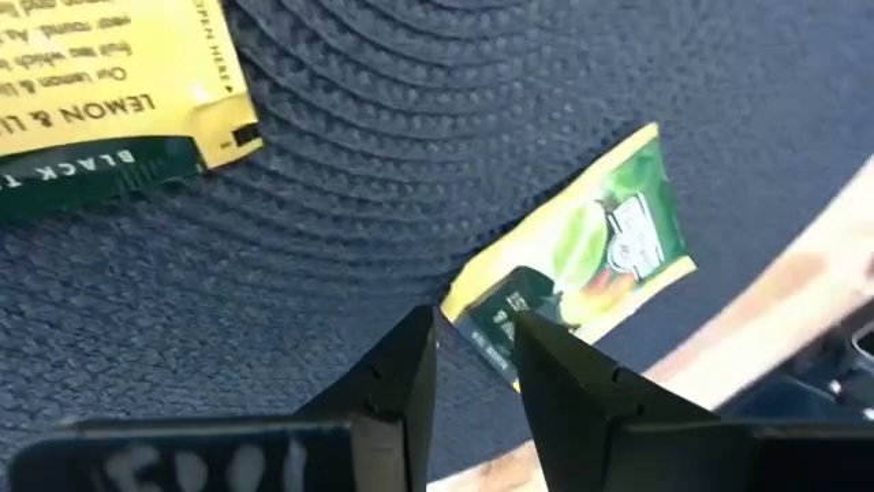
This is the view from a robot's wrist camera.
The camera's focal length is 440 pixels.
<question>Which side should I shove the green tea packet at x=581, y=260 from, right or left, so it slides out of the frame across the closer side edge?</question>
<answer>left</answer>
<question>After rotating the frame by 180°, which direction from the green tea packet at x=581, y=260, right or left, would you look to find the yellow lemon packet at x=111, y=101?</question>
<answer>right</answer>
<question>Treated as a south-up map, would the green tea packet at x=581, y=260 lie to the south of the yellow lemon packet at x=111, y=101?</question>
<answer>no</answer>
<question>Applying a synthetic depth-of-field filter focused right near the lens, which would lose more detail, the yellow lemon packet at x=111, y=101 or the green tea packet at x=581, y=260?</question>
<answer>the green tea packet</answer>
<question>Would the yellow lemon packet at x=111, y=101 lead if the yellow lemon packet at x=111, y=101 and the green tea packet at x=581, y=260 got reeled in toward the camera together?</question>
<answer>yes</answer>
<question>Which of the green tea packet at x=581, y=260 or the yellow lemon packet at x=111, y=101 sits with a smaller gap to the image's upper border?</question>
<answer>the yellow lemon packet</answer>
